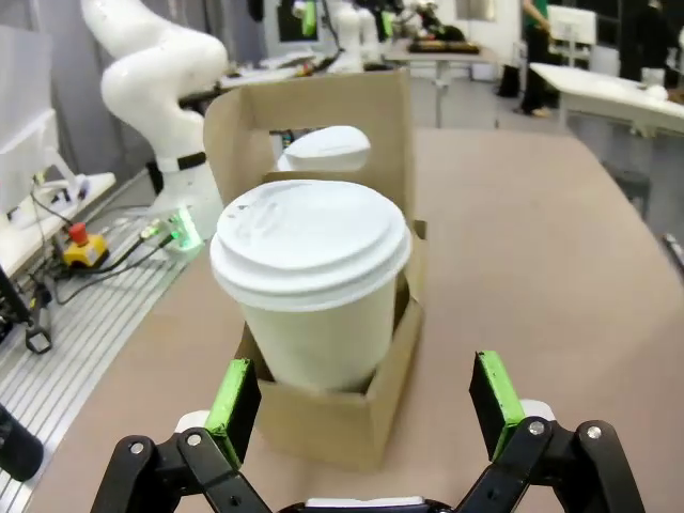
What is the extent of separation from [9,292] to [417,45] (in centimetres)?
201.8

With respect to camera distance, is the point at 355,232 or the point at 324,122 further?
the point at 324,122

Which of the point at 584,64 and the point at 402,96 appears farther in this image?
the point at 584,64

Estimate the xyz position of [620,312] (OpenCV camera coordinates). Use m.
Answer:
(0.275, 0.048, 0.314)

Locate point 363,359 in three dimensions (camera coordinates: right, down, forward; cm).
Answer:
(1.1, 4.7, 18.8)

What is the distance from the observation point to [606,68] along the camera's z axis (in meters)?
3.270

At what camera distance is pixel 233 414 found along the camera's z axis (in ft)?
0.351

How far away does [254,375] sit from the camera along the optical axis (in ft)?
0.441

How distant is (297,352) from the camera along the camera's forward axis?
0.174 meters

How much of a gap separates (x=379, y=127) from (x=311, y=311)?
0.347 feet

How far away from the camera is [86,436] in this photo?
0.264 metres

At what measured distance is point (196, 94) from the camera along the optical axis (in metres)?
0.651

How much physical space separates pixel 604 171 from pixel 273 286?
661 millimetres

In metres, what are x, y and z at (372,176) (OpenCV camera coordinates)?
(0.017, -0.048, 0.212)

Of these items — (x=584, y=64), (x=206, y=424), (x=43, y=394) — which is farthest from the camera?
(x=584, y=64)

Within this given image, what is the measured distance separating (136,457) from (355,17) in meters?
2.059

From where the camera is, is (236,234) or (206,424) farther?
(236,234)

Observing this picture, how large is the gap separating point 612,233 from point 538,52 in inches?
156.45

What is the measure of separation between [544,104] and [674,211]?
207.0 centimetres

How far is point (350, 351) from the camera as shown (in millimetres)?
177

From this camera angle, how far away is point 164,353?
340 millimetres

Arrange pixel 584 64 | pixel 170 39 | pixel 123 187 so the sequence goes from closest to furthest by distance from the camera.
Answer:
pixel 170 39
pixel 123 187
pixel 584 64

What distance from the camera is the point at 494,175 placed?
0.568m
